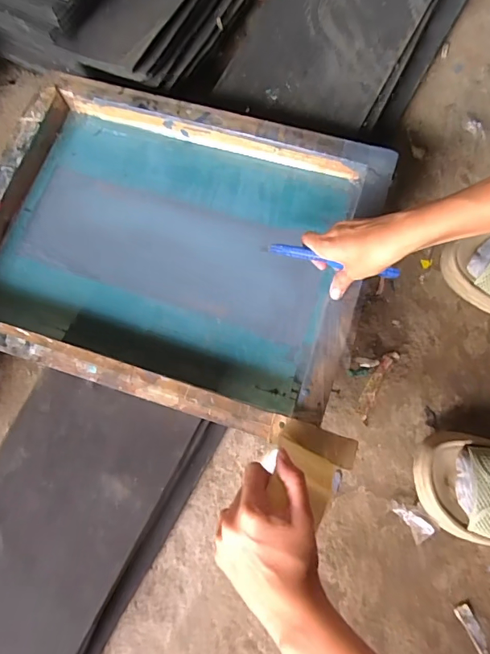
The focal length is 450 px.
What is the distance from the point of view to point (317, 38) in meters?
0.599

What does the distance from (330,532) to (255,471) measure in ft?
0.678

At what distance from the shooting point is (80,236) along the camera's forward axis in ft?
1.827

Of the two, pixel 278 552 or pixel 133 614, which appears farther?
pixel 133 614

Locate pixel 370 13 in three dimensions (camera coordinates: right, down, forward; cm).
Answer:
(17.3, -43.5, 61.2)

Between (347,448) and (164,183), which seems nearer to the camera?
(347,448)

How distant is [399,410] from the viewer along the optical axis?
54.0 cm

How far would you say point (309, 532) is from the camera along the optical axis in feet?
1.109

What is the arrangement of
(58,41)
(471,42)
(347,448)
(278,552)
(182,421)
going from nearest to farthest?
(278,552) < (347,448) < (182,421) < (58,41) < (471,42)

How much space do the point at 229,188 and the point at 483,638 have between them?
564 millimetres

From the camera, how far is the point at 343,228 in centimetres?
43.6

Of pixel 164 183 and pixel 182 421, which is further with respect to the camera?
pixel 164 183

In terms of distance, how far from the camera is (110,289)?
1.770 ft

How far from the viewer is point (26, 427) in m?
0.508

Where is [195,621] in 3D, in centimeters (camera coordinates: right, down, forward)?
(-5.4, 32.0, 50.8)

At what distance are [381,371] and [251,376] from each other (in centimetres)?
16.1

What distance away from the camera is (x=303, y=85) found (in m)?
0.578

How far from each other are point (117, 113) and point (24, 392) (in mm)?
378

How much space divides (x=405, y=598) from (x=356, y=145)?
1.633ft

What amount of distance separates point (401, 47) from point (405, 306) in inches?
13.48

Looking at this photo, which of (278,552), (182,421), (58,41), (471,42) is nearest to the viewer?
(278,552)

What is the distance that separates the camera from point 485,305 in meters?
0.541

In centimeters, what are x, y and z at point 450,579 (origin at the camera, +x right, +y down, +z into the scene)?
(22.0, 26.8, 49.7)
